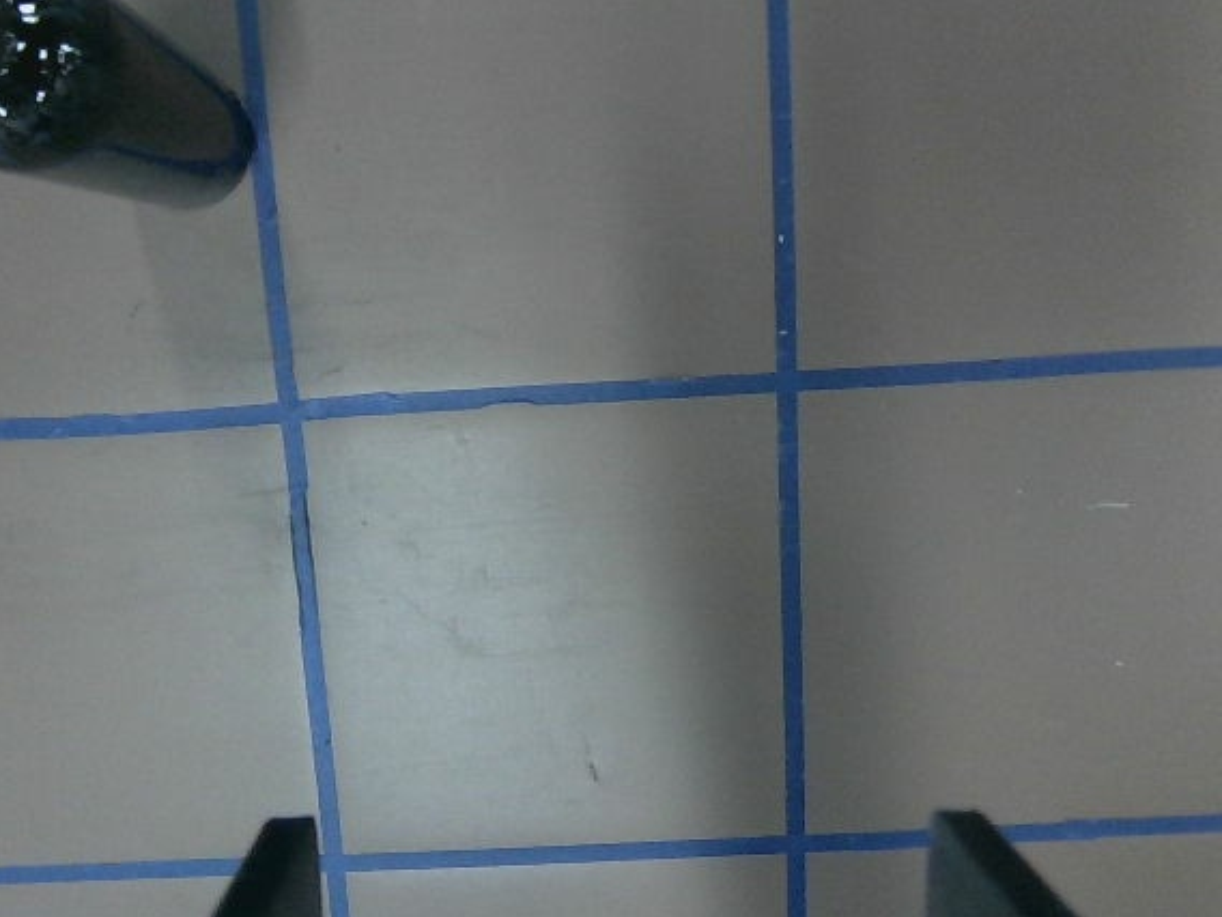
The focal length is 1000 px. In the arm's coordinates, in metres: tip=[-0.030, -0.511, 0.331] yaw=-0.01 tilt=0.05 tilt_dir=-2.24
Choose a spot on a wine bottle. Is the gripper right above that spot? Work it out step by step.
Wine bottle: at (24, 65)
Spot straight below the gripper: (586, 498)
Offset right in the image ≈ -0.175 m
Offset up in the image ≈ 0.163 m
Image right, in the arm's axes = (cos(yaw), sin(yaw)) = (cos(-0.01), sin(-0.01)) = (1.000, -0.010)
Image up, in the arm's axes = (-sin(yaw), cos(yaw)) = (0.010, 1.000)
Move = offset right · image right + offset up · image up = -0.175 · (1.000, -0.010) + 0.163 · (0.010, 1.000) = (-0.173, 0.165) m
New position = tip + move = (-0.030, -0.511) + (-0.173, 0.165) = (-0.203, -0.346) m
Length of the move = √((-0.173)² + 0.165²) = 0.239 m
Lined up (within 0.02 m)? 0.239 ≥ 0.02, so no
